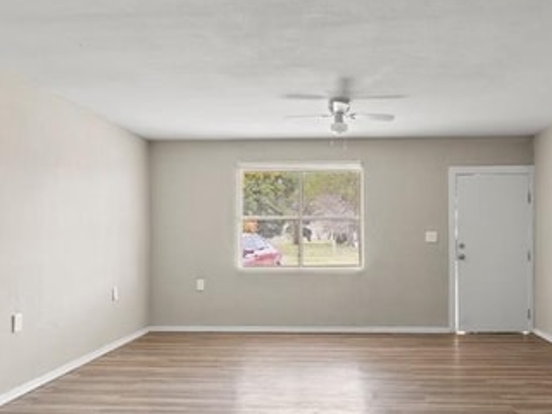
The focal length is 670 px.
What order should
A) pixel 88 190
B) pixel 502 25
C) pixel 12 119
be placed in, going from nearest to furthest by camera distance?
pixel 502 25 < pixel 12 119 < pixel 88 190

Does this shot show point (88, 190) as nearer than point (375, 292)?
Yes

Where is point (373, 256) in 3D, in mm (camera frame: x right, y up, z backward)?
(1172, -591, -7959)

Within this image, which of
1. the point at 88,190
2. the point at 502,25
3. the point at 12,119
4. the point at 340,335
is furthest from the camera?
the point at 340,335

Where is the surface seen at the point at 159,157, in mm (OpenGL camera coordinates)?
(-1386, 581, -8287)

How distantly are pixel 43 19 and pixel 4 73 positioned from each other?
137 cm

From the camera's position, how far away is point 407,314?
788 cm

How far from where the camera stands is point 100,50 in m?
4.32

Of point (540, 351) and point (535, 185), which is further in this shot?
point (535, 185)

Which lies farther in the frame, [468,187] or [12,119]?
[468,187]

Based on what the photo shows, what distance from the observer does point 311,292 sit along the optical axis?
26.4 feet

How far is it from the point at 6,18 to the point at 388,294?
540 cm

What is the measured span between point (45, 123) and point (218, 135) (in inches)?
99.3

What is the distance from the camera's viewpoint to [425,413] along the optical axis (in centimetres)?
421

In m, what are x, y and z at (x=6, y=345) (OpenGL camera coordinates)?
(-1.88, -0.98, -4.80)

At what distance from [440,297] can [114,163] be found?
13.0 feet

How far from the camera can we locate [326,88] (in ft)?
17.3

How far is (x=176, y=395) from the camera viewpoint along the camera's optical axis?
484 centimetres

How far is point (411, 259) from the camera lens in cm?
788

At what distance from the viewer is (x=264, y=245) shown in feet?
26.9

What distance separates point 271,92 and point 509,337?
4.04 m

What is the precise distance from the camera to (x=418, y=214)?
7.88 m

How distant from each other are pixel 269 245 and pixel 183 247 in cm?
104
